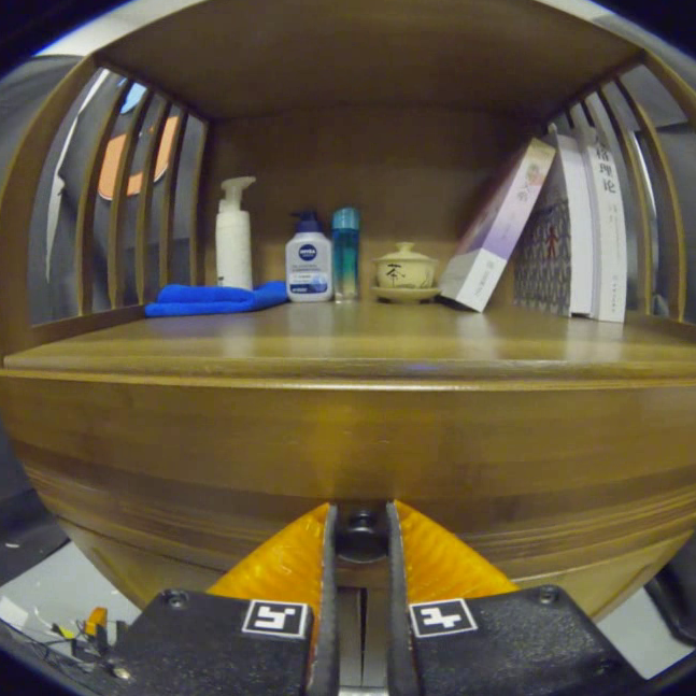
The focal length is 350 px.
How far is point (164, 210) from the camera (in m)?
0.336
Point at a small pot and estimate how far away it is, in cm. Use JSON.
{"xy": [407, 271], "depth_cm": 38.3}
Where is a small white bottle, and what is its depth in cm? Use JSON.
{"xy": [311, 246], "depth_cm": 41.3}
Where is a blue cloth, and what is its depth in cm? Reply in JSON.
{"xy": [182, 300], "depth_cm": 33.5}
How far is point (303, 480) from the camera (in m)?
0.136
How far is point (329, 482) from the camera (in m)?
0.136
